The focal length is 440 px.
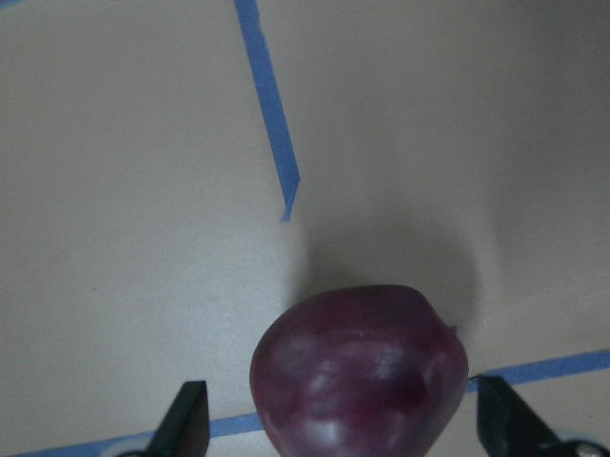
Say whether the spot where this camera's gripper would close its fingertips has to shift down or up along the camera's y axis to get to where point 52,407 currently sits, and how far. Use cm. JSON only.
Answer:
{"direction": "down", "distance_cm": 4.2}

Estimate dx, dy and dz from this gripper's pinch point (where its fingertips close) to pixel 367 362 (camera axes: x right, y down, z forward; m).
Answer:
(0.011, -0.007, 0.006)

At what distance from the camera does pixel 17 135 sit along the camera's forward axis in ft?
0.728

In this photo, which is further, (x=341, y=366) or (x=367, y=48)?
(x=367, y=48)

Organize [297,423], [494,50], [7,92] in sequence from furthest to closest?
1. [7,92]
2. [494,50]
3. [297,423]

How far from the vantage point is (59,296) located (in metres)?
0.234

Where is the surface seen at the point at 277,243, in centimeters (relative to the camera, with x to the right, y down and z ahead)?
(-1.4, 0.7, 21.5)

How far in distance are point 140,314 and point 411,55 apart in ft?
0.599

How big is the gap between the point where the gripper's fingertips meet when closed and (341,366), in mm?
9

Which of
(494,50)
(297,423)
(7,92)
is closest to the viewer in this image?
(297,423)

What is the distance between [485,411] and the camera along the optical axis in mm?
139

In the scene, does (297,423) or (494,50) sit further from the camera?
(494,50)

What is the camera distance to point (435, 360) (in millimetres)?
170

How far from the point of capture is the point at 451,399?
0.582 ft

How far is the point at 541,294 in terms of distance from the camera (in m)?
0.205

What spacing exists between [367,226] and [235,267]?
0.222ft

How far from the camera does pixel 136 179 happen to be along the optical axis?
0.717 ft

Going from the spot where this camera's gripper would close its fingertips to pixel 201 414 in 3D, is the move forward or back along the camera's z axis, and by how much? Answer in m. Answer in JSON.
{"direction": "back", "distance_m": 0.022}

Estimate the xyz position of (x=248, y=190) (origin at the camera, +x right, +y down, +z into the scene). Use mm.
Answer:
(-28, -18, 213)

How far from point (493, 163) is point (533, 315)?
0.243 ft

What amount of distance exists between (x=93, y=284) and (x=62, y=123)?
8.2 centimetres

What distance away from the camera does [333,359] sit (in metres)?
0.168

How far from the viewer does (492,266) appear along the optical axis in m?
0.206

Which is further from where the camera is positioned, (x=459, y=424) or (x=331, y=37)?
(x=459, y=424)

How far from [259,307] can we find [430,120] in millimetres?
121

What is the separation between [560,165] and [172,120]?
0.179m

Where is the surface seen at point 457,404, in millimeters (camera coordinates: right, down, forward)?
(63, 74, 185)
